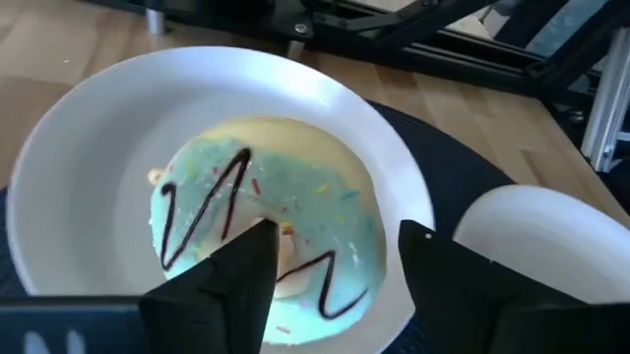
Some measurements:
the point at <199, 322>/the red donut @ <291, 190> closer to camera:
Not in this picture.
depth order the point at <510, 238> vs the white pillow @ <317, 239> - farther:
Not in this picture.
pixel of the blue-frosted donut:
<262, 212>
